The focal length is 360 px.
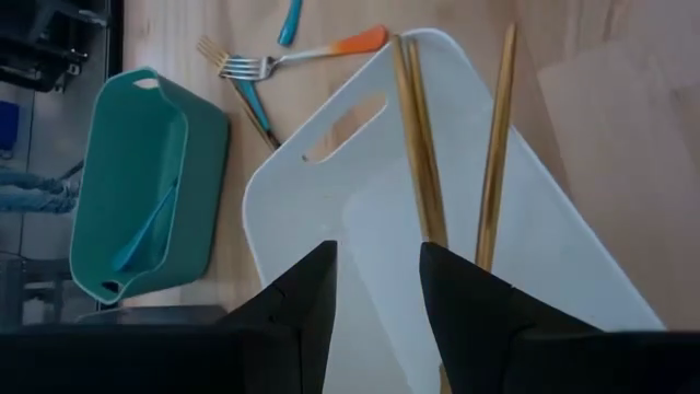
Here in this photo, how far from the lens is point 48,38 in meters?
3.134

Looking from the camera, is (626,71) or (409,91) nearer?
(409,91)

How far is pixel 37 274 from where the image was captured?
242.5 cm

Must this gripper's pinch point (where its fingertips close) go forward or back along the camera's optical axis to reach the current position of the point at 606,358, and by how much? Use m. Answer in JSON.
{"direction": "back", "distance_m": 0.070}

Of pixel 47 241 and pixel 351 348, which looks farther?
pixel 47 241

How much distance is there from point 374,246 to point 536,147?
0.114 metres

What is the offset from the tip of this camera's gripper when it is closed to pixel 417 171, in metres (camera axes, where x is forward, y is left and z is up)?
(0.042, -0.018, 0.032)

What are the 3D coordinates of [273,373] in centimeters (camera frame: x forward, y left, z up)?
(4.6, 1.0, -2.3)

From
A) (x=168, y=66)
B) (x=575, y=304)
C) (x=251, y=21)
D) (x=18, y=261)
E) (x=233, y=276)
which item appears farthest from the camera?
(x=18, y=261)

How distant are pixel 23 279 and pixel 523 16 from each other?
10.391 ft

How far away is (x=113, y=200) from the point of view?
1.256 ft

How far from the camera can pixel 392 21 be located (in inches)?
10.03

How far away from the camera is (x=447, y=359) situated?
0.085 meters

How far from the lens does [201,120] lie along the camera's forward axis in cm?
32.0

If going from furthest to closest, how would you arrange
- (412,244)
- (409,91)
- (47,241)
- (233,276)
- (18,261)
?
(47,241) > (18,261) > (233,276) > (412,244) > (409,91)

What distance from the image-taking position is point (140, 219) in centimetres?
40.0

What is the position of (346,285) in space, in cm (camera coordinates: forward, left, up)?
(24.9, 0.4, -5.9)

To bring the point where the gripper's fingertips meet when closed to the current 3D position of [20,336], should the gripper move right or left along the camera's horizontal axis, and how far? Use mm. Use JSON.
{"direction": "left", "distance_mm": 42}

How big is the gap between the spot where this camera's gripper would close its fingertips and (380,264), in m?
0.128

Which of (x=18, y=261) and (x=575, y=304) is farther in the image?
(x=18, y=261)

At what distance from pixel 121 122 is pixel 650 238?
0.466m

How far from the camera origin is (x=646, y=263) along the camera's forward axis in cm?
15.8

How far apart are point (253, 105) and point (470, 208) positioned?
0.227 m

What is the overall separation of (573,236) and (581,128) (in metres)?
0.055

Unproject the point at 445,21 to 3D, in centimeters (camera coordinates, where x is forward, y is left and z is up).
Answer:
(23.0, -6.1, 11.7)

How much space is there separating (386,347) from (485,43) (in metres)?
0.198

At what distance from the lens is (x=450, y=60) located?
148 millimetres
